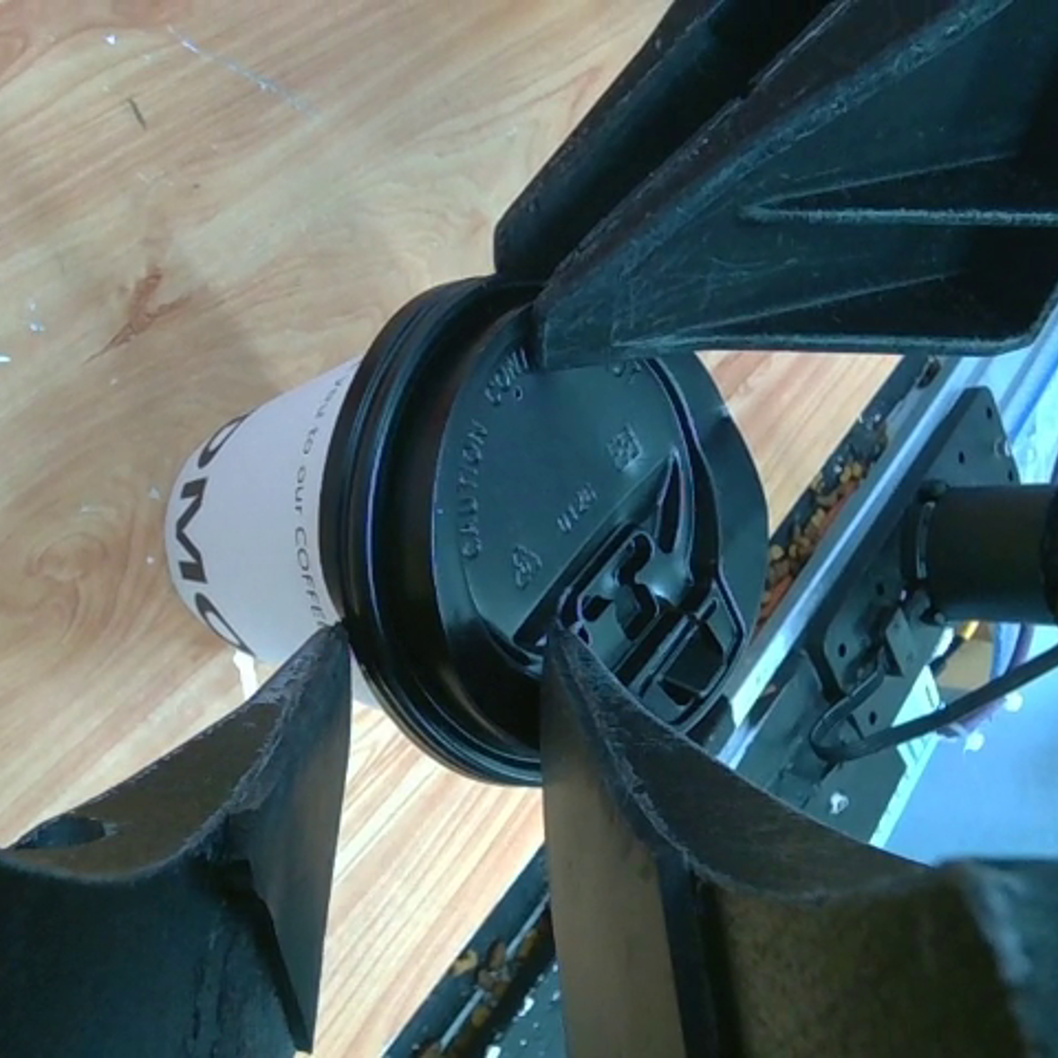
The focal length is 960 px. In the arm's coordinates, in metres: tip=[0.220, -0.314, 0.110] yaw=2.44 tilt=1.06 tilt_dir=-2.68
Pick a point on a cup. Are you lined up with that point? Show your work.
Cup: at (457, 501)
Going straight down, the gripper lands at: (442, 649)
Error right in the picture ≈ -0.006 m
Error up in the picture ≈ 0.022 m
Picture right, in the arm's axes = (cos(yaw), sin(yaw)) = (cos(2.44), sin(2.44)) = (-0.764, 0.645)
Picture up, in the arm's axes = (-sin(yaw), cos(yaw)) = (-0.645, -0.764)
Move = error right × picture right + error up × picture up = -0.006 × (-0.764, 0.645) + 0.022 × (-0.645, -0.764) = (-0.010, -0.021) m
Goal = tip + move = (0.220, -0.314) + (-0.010, -0.021) = (0.210, -0.335) m
Length of the move = √((-0.010)² + (-0.021)²) = 0.023 m
Lined up (within 0.02 m)? 0.023 ≥ 0.02, so no
